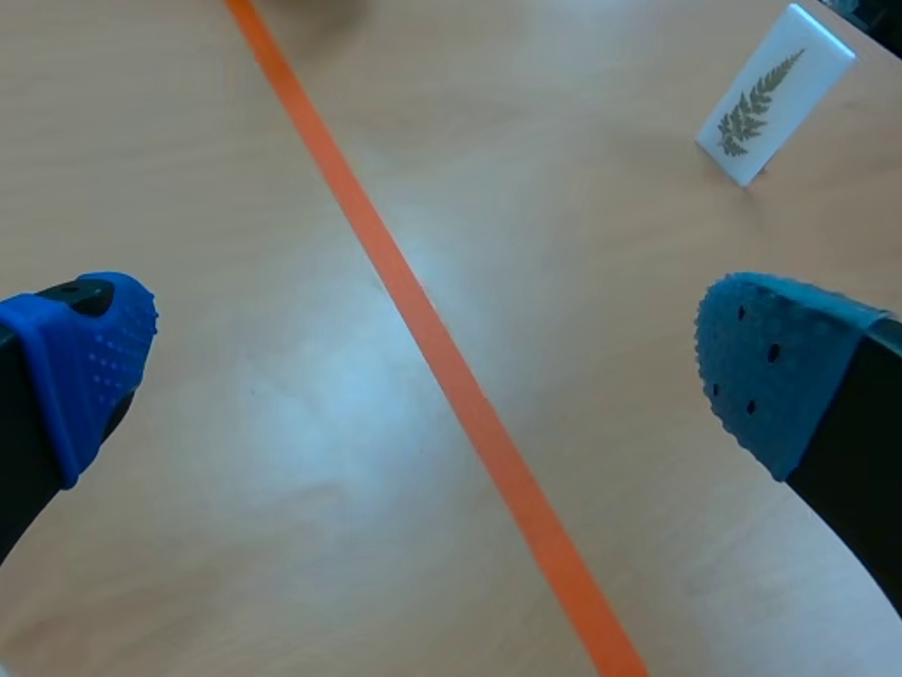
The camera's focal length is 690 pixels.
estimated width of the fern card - 5.4 centimeters
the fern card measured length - 11.0 centimeters
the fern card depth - 45.8 centimeters
